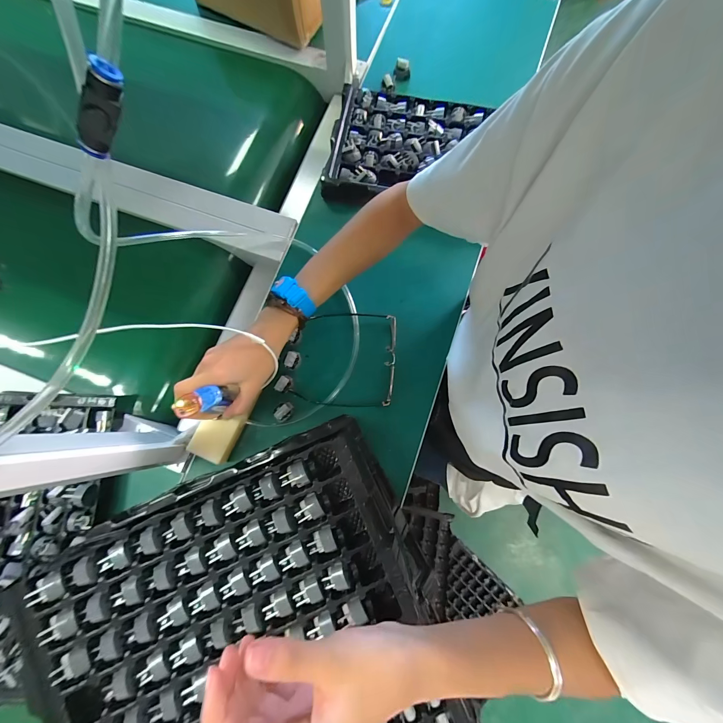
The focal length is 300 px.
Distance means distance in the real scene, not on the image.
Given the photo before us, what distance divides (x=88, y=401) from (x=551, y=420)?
541 millimetres

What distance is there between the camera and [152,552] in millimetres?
308

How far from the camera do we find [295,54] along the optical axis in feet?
1.82

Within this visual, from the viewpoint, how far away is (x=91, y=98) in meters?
0.16

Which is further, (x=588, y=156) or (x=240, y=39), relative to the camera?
(x=240, y=39)

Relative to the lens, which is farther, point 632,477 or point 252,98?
point 252,98

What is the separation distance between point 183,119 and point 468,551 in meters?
1.47

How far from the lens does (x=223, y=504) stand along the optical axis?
1.037 feet

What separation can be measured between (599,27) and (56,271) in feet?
2.56

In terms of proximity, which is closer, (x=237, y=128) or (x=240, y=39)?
(x=240, y=39)

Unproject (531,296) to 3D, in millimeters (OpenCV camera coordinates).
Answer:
(144, -55, 256)

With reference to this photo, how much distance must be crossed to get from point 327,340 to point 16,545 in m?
0.47

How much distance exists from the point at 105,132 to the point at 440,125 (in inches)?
20.04

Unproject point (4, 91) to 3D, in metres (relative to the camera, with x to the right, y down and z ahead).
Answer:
(-1.338, -1.012, 1.138)

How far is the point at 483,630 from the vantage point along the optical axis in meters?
0.25

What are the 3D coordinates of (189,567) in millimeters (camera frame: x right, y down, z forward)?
(-176, 211, 311)

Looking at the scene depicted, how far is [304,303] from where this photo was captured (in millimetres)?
371

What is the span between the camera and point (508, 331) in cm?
28.6

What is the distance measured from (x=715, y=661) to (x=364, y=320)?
43.1cm

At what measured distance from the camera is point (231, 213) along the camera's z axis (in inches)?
19.71

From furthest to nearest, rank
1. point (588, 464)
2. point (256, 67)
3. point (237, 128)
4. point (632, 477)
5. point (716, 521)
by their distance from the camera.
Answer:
point (237, 128), point (256, 67), point (588, 464), point (632, 477), point (716, 521)

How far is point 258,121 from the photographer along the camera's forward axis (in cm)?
65.0

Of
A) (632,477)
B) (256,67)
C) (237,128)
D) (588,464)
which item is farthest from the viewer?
(237,128)
